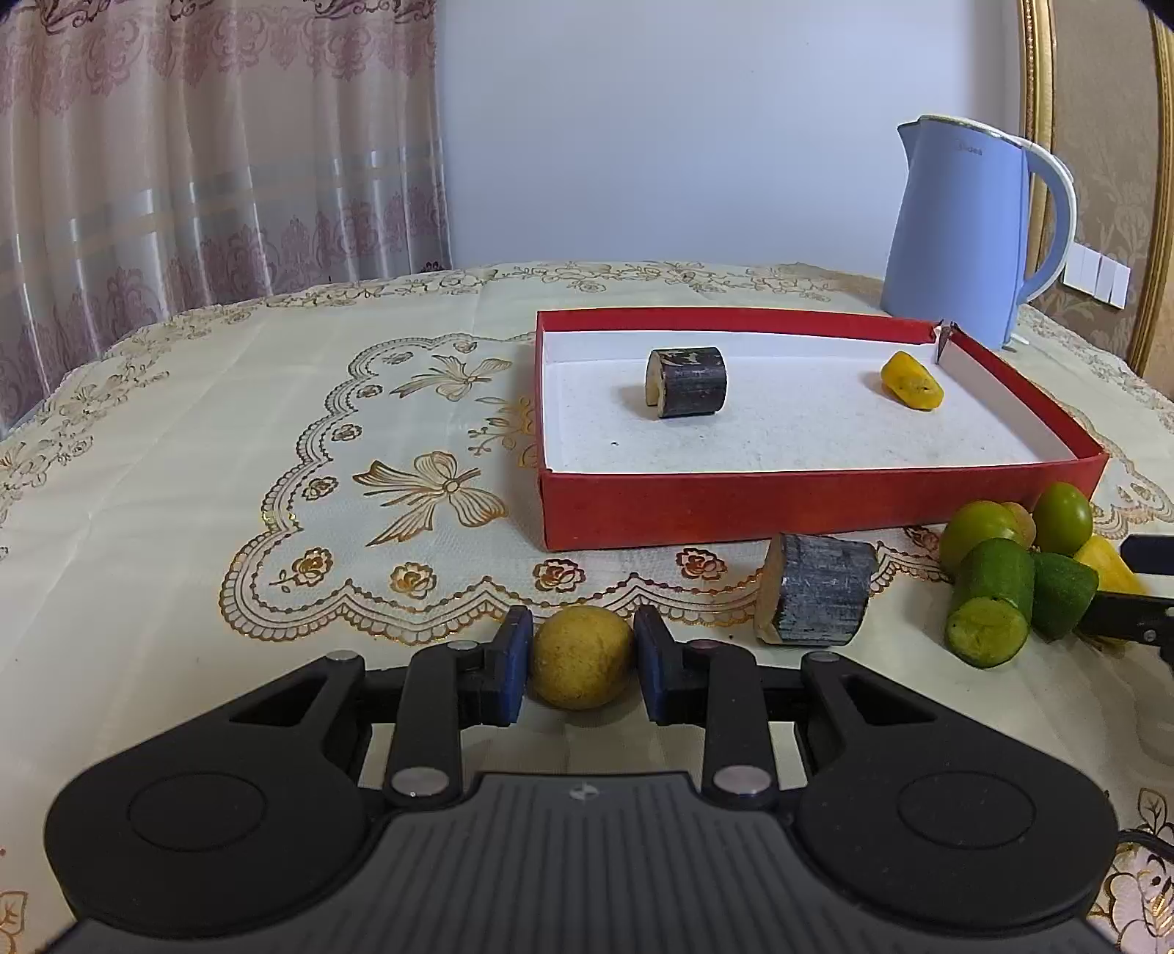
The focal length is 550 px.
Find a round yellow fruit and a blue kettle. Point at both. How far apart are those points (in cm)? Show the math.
Round yellow fruit: pixel (585, 650), depth: about 13.1 cm
Blue kettle: pixel (960, 240), depth: about 40.0 cm
Difference across the image: about 46.0 cm
Depth difference = 40.0 - 13.1 = 26.9 cm
Straight-line distance = sqrt(difference across the image^2 + depth difference^2) = sqrt(46.0^2 + 26.9^2) = 53.3 cm
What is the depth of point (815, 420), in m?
0.291
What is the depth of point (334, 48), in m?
0.767
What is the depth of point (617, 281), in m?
0.514
